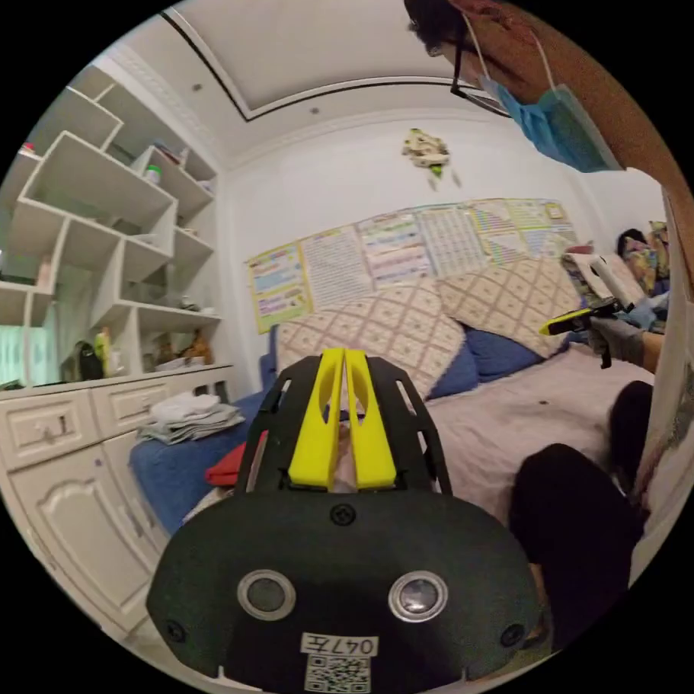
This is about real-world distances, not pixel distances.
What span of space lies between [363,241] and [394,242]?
257 millimetres

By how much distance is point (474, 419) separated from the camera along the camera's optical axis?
0.659 meters

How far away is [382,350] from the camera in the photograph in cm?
109.0

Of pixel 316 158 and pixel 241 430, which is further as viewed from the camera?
pixel 316 158

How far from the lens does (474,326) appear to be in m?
1.095

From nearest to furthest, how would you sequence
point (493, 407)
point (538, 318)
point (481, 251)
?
point (493, 407) < point (538, 318) < point (481, 251)

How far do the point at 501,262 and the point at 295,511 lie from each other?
2.097 m

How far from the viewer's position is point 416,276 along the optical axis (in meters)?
1.607

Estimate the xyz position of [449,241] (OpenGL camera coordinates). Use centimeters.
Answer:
(86.4, 88.9, -156.4)

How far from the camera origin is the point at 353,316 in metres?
1.244

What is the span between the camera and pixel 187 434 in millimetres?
624

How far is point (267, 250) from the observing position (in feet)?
6.118

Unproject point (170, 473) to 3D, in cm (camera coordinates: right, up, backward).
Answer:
(-55.8, -39.7, -46.3)

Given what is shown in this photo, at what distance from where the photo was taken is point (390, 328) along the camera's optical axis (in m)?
1.153

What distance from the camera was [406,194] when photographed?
1634 mm

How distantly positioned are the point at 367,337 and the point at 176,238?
1.712m

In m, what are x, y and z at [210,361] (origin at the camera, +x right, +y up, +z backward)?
(-1.145, -0.118, -1.589)

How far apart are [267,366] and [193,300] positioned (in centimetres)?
113.7

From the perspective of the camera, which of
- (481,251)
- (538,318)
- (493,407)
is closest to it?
(493,407)

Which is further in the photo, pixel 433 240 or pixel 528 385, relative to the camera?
pixel 433 240

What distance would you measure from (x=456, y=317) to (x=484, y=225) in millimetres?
1141

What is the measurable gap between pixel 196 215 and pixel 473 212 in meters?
2.845
